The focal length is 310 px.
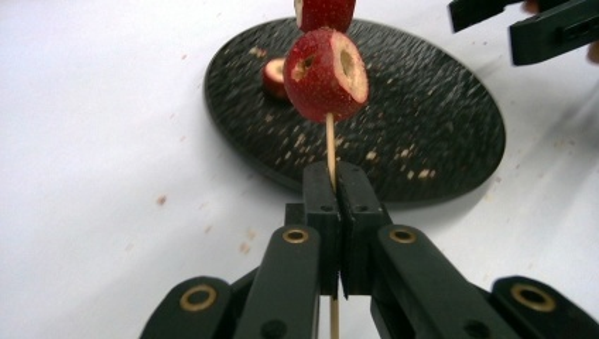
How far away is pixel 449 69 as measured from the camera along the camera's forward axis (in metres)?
0.251

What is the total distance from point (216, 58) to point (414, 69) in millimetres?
161

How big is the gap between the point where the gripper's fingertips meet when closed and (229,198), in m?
0.078

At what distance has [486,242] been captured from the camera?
0.567ft

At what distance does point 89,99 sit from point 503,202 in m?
0.285

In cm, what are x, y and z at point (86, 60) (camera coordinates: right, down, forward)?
(-16.9, -8.7, 24.1)

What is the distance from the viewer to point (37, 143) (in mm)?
184

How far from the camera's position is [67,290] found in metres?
0.135

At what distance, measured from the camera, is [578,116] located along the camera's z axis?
0.262m

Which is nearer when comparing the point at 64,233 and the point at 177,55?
the point at 64,233

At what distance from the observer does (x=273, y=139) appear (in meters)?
0.186

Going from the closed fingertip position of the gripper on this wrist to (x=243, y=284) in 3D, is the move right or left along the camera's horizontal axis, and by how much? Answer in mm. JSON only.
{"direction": "left", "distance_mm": 22}

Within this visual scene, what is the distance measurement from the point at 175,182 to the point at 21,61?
0.175 metres

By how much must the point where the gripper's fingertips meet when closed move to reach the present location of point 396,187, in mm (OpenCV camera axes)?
(43, 2, 54)

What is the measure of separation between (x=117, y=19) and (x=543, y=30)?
32.9 cm

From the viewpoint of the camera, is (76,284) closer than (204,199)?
Yes

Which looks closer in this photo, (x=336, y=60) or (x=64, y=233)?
(x=336, y=60)

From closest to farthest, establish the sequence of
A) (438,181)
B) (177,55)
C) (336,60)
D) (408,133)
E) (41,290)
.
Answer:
(336,60)
(41,290)
(438,181)
(408,133)
(177,55)

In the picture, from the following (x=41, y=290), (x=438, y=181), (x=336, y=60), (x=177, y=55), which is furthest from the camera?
(x=177, y=55)

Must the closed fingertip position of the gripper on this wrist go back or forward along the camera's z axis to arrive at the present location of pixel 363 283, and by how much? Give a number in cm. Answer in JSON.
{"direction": "back", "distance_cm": 3.5}

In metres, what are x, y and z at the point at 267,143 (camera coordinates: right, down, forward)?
(-0.019, -0.016, 0.180)

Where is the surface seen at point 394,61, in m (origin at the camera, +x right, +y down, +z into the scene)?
(0.082, -0.094, 0.264)

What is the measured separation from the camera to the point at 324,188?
0.088 metres

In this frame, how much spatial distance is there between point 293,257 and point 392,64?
240mm

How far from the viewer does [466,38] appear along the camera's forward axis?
1.105 feet

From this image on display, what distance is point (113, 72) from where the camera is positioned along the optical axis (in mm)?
235

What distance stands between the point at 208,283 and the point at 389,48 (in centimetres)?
26.6
